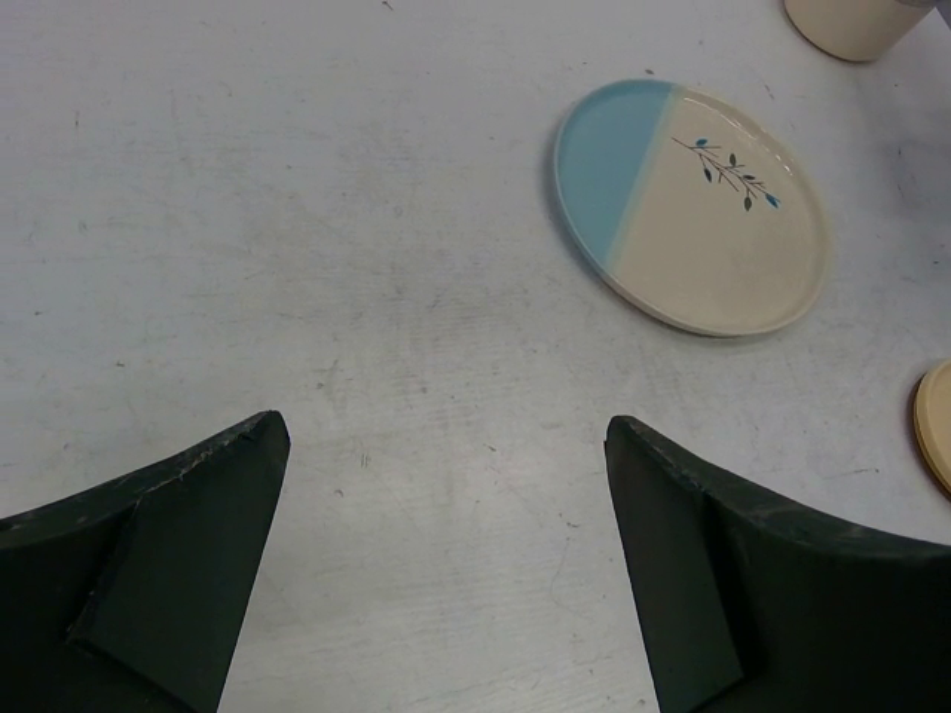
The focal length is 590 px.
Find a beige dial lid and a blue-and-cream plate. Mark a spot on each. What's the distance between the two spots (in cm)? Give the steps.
Beige dial lid: at (932, 401), depth ≈ 37.7 cm
Blue-and-cream plate: at (688, 207), depth ≈ 39.8 cm
Gap across the image ≈ 20.1 cm
Depth gap = 39.8 - 37.7 = 2.1 cm
Straight-line distance = sqrt(gap across the image^2 + depth gap^2) = sqrt(20.1^2 + 2.1^2) = 20.2 cm
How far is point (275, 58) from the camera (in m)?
0.37
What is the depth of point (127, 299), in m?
0.29
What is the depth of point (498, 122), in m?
0.40
